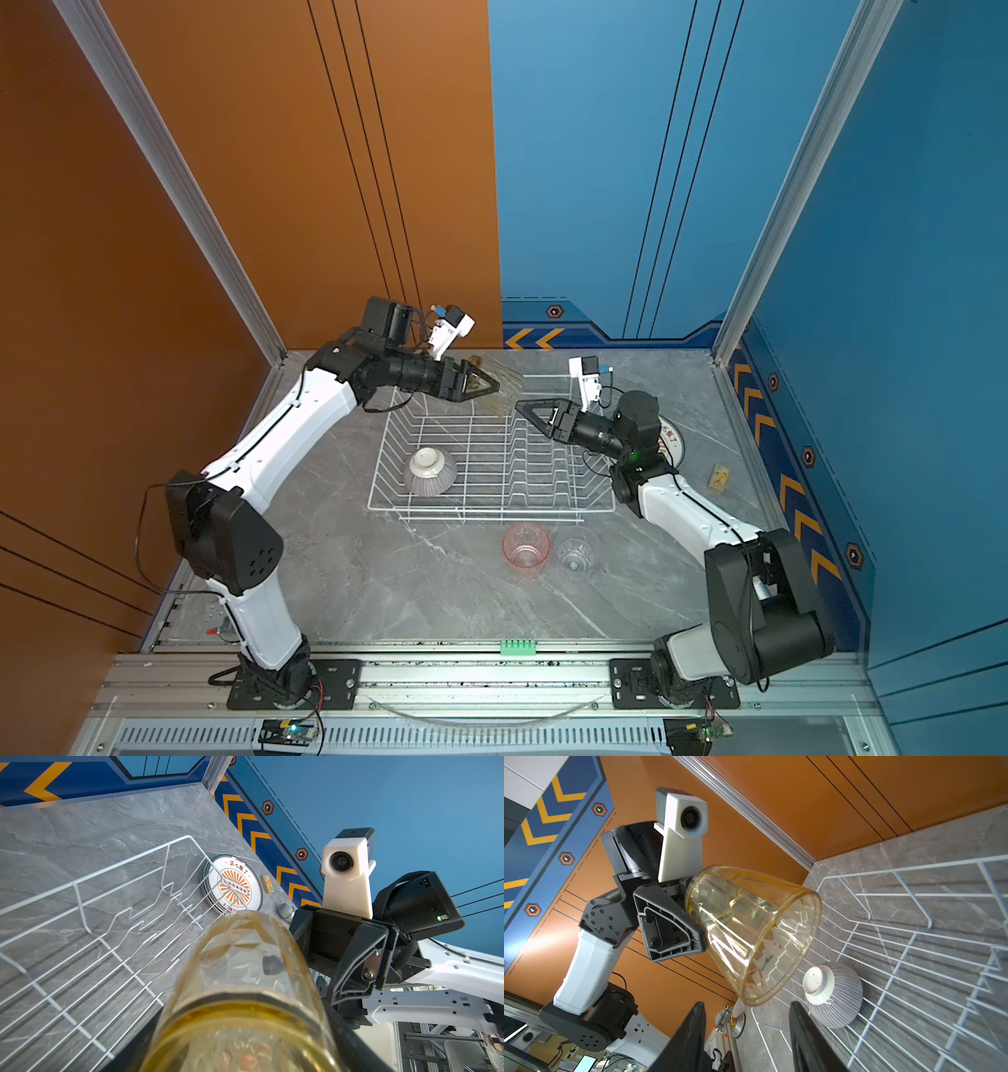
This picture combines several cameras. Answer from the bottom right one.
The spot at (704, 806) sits 7 inches from the camera.
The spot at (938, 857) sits 13 inches from the camera.
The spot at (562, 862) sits 24 inches from the camera.
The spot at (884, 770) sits 14 inches from the camera.
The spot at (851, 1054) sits 11 inches from the camera.
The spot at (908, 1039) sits 9 inches from the camera.
